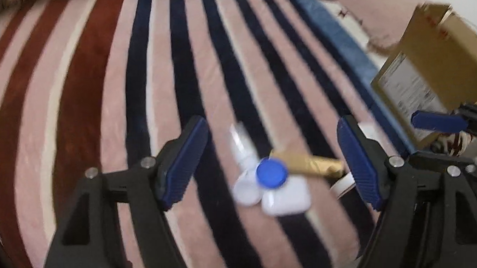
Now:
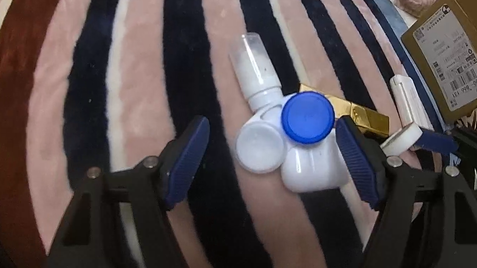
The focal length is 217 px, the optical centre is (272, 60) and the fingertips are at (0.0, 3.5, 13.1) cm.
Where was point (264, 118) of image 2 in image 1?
[248, 175]
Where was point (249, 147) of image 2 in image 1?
[240, 192]
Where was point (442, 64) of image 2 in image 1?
[406, 103]
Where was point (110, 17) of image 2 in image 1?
[143, 120]
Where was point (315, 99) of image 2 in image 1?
[275, 163]
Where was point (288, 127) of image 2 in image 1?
[260, 180]
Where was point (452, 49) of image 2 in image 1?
[411, 90]
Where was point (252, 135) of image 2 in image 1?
[241, 185]
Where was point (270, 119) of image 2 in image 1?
[251, 176]
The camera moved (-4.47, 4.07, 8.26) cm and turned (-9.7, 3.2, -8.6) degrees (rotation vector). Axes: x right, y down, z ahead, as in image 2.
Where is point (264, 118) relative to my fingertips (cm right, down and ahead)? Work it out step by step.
Same point in image 1: (248, 175)
Lens distortion: too large to triangulate
Depth by eye ≈ 12.0 cm
Right of the camera = (x − centre x) × depth ÷ focal length = (264 − 272) × 12.0 ÷ 217 = -0.4 cm
Down from the camera = (y − centre y) × depth ÷ focal length = (118 − 60) × 12.0 ÷ 217 = 3.2 cm
From the fingertips = (right, down, depth) − fingertips = (-0.4, 3.2, 12.0) − (0.0, 3.5, 13.1) = (-0.4, -0.3, -1.1) cm
Would the fingertips close on that exact spot? yes
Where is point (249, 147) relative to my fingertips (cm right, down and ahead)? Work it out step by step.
Same point in image 1: (240, 192)
Lens distortion: too large to triangulate
Depth by eye ≈ 11.1 cm
Right of the camera ≈ -1.2 cm
Down from the camera ≈ 4.7 cm
From the fingertips = (right, down, depth) − fingertips = (-1.2, 4.7, 11.1) − (0.0, 3.5, 13.1) = (-1.2, 1.2, -2.0) cm
Would the fingertips close on that exact spot? yes
